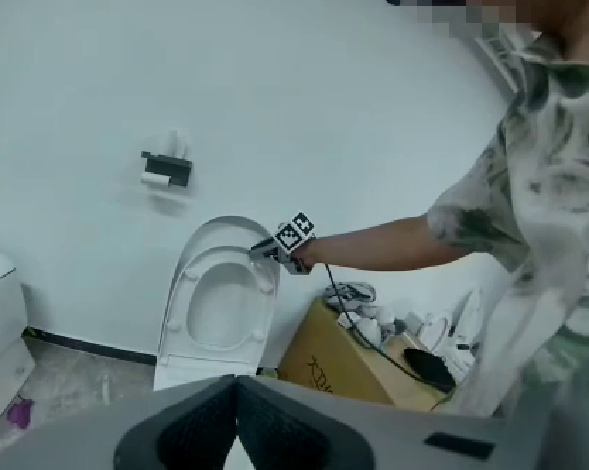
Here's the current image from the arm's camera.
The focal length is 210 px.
The seat at (191,314) nearer to the lens than the surface at (262,160)?
Answer:
Yes
Report the point-to-point distance between the seat at (191,314) and the surface at (230,371). Report lengths in cm. Roughly is fine. Number only.
Answer:
28
The surface at (262,160) is how far from the surface at (359,316)? Report lengths in cm. Roughly is fine. Number only.
Answer:
84
Guess how far the surface at (230,371) is from the lens. Report lengths in cm. Roughly is fine. Number only.
Answer:
69
What is the Euclidean distance between the surface at (324,254) and the surface at (260,312)? Report lengths in cm. Roughly is fine. Number only.
Answer:
33
The surface at (324,254) is how far from the camera? Report lengths in cm. Roughly is fine. Number only.
Answer:
55
Who is nearer to the camera, the surface at (230,274) or the surface at (359,316)?
Answer:
surface at (230,274)
